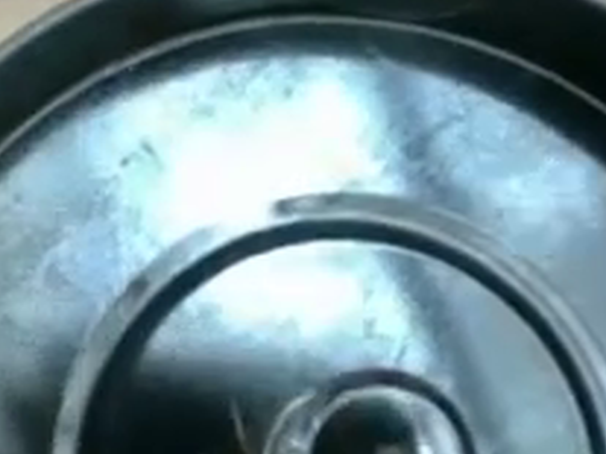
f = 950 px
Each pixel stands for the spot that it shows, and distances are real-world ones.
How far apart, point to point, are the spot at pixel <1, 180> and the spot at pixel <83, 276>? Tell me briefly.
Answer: I'd say 11 millimeters.
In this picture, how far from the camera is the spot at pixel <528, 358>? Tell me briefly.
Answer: It's roughly 86 millimeters from the lens.
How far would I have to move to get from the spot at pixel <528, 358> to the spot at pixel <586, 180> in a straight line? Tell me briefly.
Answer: Roughly 18 millimeters.
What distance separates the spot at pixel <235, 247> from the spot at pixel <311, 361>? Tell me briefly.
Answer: ~12 millimeters
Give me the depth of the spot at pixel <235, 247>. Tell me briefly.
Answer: The depth is 85 millimeters.
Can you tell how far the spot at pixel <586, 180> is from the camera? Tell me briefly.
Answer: That's 92 millimeters.
